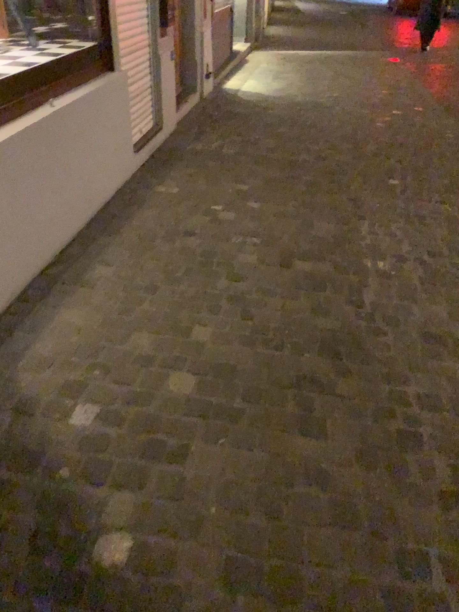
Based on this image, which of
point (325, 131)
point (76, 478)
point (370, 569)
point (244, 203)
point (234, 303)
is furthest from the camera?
point (325, 131)

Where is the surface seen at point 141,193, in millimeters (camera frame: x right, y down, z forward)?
(-574, -694, 3303)

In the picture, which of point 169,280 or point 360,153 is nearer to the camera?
point 169,280

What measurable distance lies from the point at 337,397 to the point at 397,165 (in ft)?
9.73

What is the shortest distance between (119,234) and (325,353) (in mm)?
1376

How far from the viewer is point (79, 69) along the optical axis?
2811mm

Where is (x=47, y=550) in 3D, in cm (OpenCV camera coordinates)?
(-45, 63, 126)

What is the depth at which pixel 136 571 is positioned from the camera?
4.06 ft

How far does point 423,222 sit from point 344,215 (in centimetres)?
50

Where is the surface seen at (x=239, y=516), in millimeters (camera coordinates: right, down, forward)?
(29, 597, 1384)

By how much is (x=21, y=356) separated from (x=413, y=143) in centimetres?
416

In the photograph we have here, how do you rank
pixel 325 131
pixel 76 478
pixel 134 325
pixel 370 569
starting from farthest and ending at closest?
pixel 325 131
pixel 134 325
pixel 76 478
pixel 370 569

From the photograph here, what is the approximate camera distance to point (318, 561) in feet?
4.23

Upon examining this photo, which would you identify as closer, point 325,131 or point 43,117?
point 43,117

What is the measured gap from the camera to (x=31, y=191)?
223 cm

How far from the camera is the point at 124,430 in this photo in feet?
5.27

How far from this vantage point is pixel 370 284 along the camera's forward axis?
252cm

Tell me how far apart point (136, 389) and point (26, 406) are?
1.19 feet

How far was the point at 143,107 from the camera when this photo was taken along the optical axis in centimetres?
370

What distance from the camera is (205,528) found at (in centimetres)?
134

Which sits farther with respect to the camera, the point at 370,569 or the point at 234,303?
the point at 234,303

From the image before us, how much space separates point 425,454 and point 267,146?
338 cm

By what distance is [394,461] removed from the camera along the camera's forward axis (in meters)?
1.58
